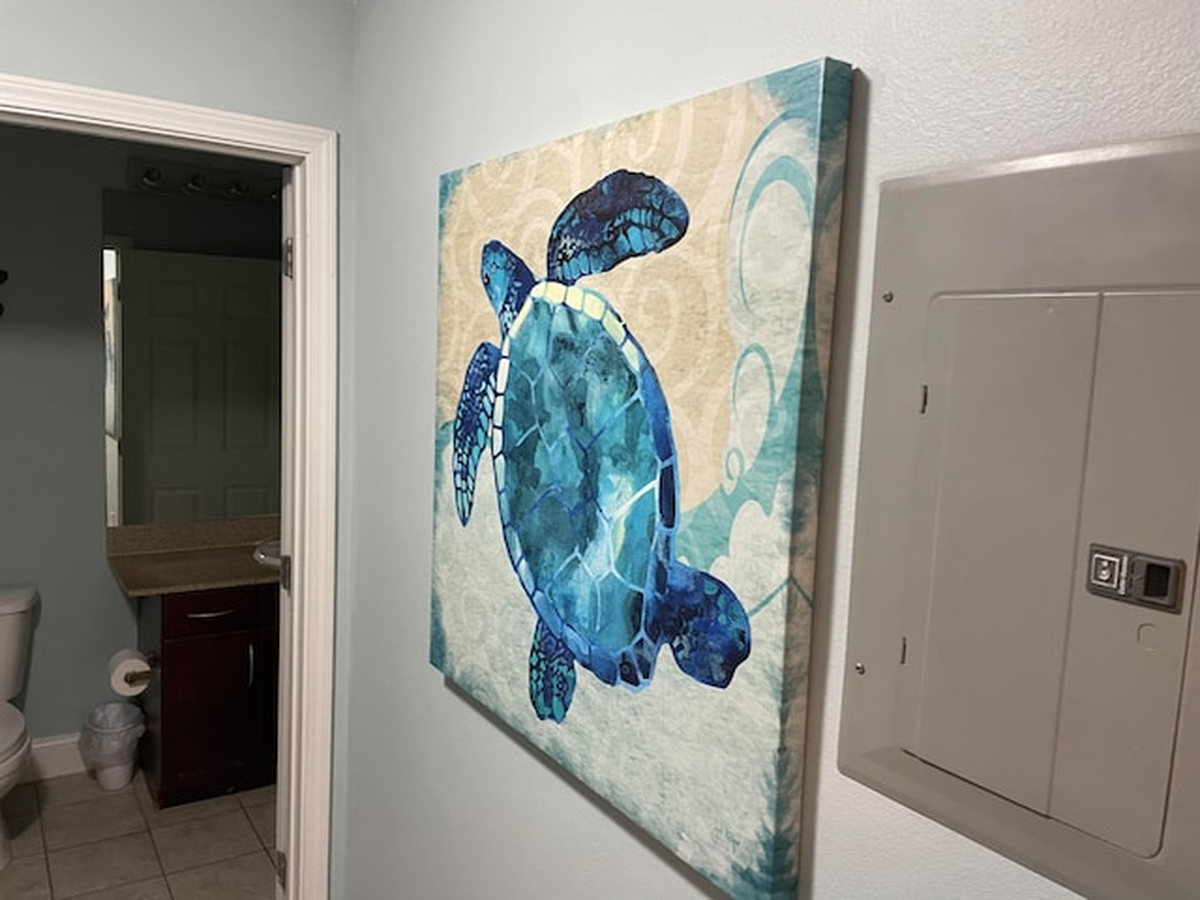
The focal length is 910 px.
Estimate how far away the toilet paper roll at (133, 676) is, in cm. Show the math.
Edge pixels: (129, 648), (129, 698)
Actual size ≈ 16.4 cm
Size in the image = 698 − 648 = 50 px
Distance from the camera = focal length × actual size / size in the image = 910 × 16.4 / 50 = 298.5 cm
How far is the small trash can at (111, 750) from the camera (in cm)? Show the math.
Edge pixels: (111, 701), (111, 790)
Actual size ≈ 30.0 cm
Size in the image = 790 − 701 = 89 px
Distance from the camera = focal length × actual size / size in the image = 910 × 30.0 / 89 = 306.7 cm
